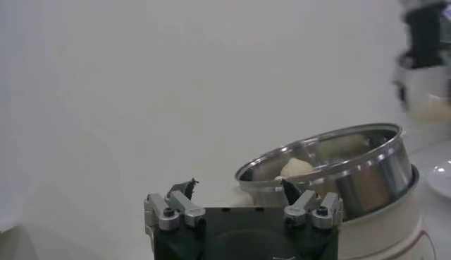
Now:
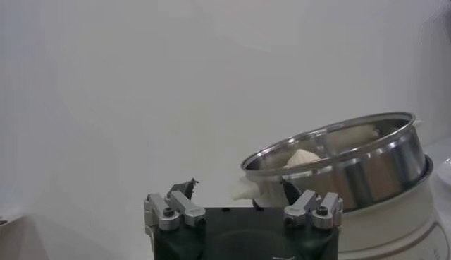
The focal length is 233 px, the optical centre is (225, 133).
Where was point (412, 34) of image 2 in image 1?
[402, 45]
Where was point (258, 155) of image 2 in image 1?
[252, 164]
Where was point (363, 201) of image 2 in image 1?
[353, 212]
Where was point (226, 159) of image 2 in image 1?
[221, 166]
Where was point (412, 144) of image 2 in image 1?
[399, 156]
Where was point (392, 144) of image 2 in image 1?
[381, 156]
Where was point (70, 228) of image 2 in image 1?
[64, 237]
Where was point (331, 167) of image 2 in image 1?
[323, 180]
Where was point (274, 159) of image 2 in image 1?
[267, 169]
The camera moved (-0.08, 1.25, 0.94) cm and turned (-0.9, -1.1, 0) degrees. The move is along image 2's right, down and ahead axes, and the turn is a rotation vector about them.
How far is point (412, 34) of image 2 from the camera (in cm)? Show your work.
In image 1: (402, 45)
Lens distortion: small
Corrected for the turn = (402, 45) rotated by (0.9, 1.1, 0) degrees = (410, 39)
Disparity in y = 39 − 34 = 5 px, too small to triangulate
Depth by eye ≈ 82.1 cm
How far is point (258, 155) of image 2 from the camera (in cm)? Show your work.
In image 1: (252, 164)
Lens distortion: small
Corrected for the turn = (252, 164) rotated by (0.9, 1.1, 0) degrees = (256, 160)
Disparity in y = 160 − 155 = 5 px, too small to triangulate
Depth by eye ≈ 50.1 cm
